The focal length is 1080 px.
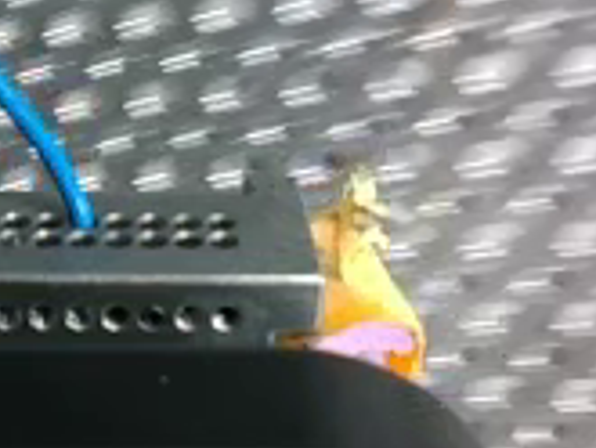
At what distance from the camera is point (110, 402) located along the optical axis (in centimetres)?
8.3

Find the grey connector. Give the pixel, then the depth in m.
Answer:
(110, 261), 0.116 m

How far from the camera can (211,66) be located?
26.9cm

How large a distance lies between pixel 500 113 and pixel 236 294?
15.8 cm

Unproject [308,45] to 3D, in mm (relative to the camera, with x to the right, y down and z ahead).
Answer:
(3, -43, 263)

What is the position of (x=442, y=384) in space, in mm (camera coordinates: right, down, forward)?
(36, 41, 290)

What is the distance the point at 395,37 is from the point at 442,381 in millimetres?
90

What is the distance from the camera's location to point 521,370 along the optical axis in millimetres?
285

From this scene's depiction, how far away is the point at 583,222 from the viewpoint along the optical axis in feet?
0.878

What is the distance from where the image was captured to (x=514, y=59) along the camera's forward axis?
25.6 cm

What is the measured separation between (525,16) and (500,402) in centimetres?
9.9

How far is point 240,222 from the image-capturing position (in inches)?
4.88

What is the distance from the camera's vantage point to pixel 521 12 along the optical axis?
0.827ft

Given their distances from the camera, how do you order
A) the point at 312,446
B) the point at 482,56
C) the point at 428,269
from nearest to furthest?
the point at 312,446
the point at 482,56
the point at 428,269

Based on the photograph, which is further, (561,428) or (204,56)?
(561,428)

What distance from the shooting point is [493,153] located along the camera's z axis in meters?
0.265

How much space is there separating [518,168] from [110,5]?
10.6 cm

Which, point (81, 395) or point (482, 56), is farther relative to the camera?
point (482, 56)
